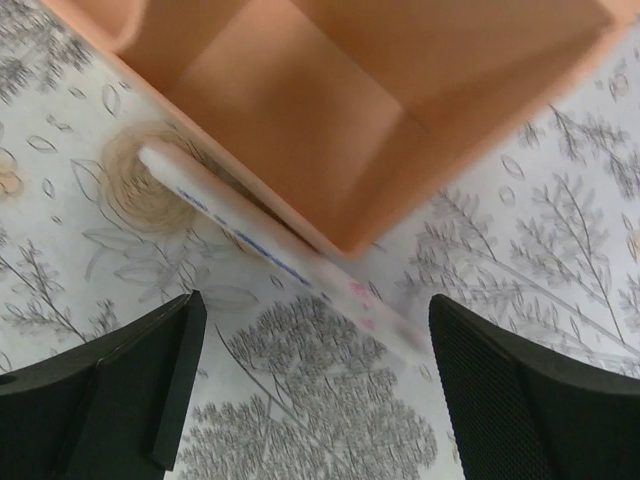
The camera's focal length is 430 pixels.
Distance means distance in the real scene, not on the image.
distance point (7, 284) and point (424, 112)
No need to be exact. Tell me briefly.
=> That's roughly 15 cm.
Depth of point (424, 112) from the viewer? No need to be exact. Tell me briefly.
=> Close to 15 cm.
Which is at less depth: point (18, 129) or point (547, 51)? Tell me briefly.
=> Point (547, 51) is in front.
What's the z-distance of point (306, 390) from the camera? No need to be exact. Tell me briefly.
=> I'd say 16 cm.
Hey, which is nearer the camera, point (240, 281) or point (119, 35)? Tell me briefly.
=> The closer one is point (119, 35).
